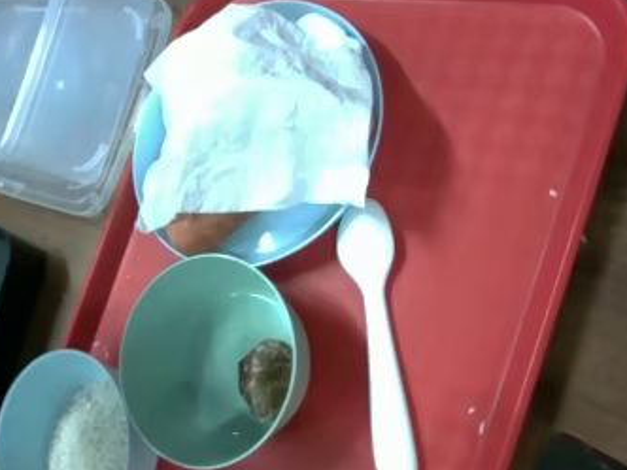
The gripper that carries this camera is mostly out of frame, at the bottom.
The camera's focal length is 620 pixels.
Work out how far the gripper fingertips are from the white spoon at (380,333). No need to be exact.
256 mm
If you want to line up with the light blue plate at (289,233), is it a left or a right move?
Right
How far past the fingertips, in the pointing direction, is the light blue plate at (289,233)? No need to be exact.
276 mm
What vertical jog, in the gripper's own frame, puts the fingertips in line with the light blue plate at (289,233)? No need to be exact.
Down by 85 mm
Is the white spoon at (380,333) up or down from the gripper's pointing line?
Down
